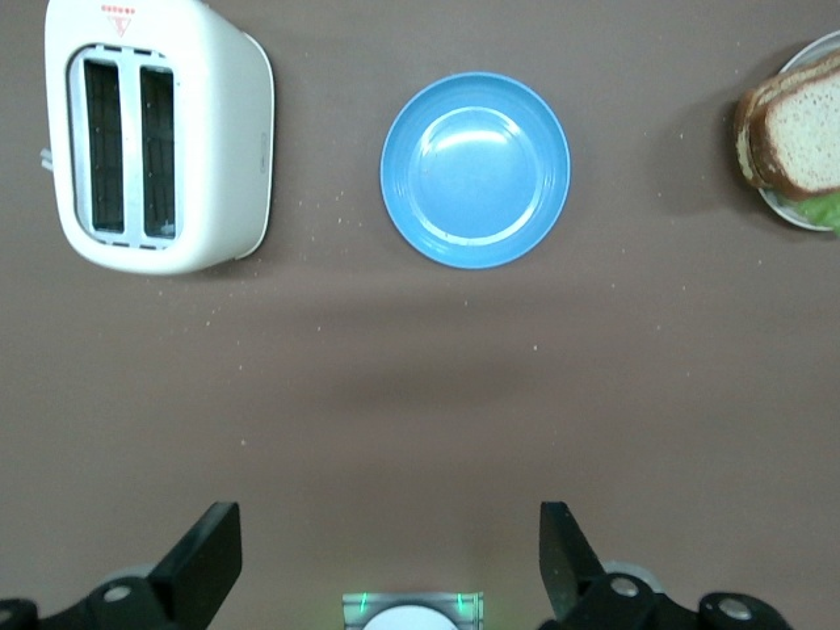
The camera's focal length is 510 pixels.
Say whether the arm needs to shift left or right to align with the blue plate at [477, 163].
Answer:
right
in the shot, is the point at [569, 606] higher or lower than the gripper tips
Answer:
lower
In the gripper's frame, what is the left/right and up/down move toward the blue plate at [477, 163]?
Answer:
0.066 m to the right; 0.196 m up
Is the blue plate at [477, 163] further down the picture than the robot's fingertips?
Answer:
no
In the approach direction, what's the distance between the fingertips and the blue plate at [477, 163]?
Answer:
around 0.398 m
